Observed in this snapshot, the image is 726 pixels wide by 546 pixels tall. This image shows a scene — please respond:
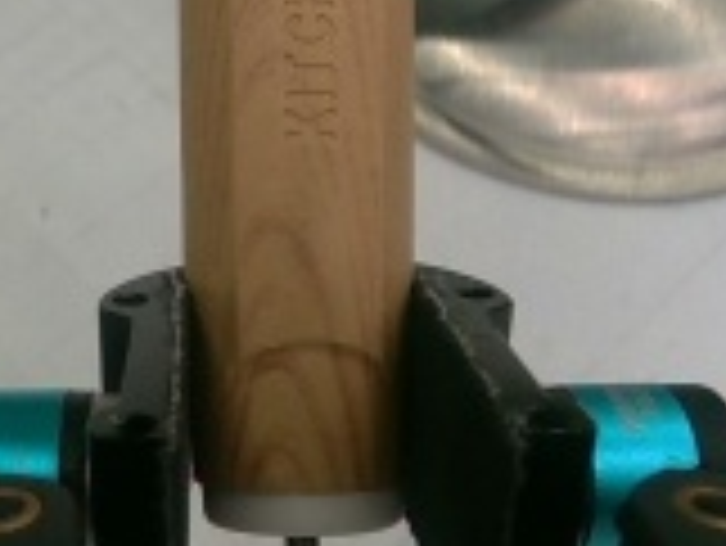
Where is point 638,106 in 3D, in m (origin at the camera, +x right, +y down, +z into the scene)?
(0.062, -0.038, 0.242)

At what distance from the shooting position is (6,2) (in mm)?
252

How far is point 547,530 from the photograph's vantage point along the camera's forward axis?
76mm

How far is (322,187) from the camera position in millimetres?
91

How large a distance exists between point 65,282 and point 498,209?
3.88 inches

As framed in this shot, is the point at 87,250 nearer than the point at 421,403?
No

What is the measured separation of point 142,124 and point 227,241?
0.497 feet

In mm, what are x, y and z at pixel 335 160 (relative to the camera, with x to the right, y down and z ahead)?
(-3, -10, 91)

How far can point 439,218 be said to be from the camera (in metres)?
0.228

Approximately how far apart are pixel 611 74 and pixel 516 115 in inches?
0.99

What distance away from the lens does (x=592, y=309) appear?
220 mm

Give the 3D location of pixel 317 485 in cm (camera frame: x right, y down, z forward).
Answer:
(-0.5, 2.0, 9.4)

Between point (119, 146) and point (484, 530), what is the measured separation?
0.172 m

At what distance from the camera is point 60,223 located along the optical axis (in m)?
0.217

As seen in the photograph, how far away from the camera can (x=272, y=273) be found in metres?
0.091

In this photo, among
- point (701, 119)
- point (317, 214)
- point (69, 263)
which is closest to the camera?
point (317, 214)

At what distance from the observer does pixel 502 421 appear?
0.250 feet

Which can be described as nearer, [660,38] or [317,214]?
[317,214]

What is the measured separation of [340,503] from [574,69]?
0.175 metres

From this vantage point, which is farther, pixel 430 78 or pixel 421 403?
pixel 430 78

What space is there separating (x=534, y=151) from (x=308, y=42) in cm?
15.0

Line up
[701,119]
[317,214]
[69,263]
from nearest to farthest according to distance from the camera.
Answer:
[317,214] → [69,263] → [701,119]

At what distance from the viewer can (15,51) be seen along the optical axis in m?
0.242
